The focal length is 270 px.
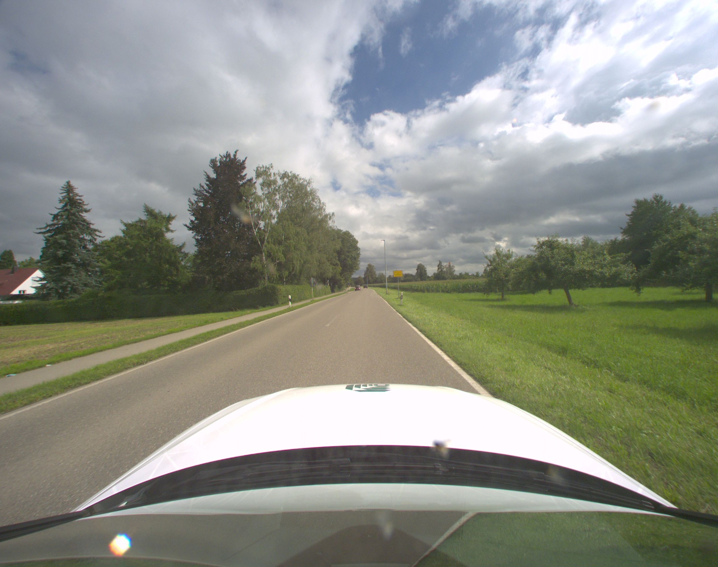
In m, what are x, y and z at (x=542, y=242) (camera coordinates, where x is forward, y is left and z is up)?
(19.12, -12.73, 2.75)

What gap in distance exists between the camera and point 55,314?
116 ft

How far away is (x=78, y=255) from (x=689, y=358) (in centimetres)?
6743

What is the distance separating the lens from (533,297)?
29039 mm

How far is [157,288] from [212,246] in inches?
596

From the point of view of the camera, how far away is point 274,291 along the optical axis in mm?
31227

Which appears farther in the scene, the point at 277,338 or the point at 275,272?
the point at 275,272

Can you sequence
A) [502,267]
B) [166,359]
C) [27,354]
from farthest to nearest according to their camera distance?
[502,267], [27,354], [166,359]

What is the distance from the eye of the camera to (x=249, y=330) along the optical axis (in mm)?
9507

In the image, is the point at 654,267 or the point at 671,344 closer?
the point at 671,344

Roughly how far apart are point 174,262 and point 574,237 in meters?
50.3

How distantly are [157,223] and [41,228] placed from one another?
832 inches

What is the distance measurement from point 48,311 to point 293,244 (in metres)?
33.4

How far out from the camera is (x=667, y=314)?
13780mm

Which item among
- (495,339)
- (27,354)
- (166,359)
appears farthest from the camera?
(27,354)

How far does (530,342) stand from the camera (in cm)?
712

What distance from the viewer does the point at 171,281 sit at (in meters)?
40.0

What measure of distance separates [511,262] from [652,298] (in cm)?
1122

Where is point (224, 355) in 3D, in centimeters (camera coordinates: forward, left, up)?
(613, 318, -165)

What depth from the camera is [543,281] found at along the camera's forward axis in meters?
19.1

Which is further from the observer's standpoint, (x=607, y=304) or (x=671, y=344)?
(x=607, y=304)

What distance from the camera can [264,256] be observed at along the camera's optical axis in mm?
33887

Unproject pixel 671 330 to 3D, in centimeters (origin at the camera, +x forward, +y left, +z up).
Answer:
(914, -1048, -163)
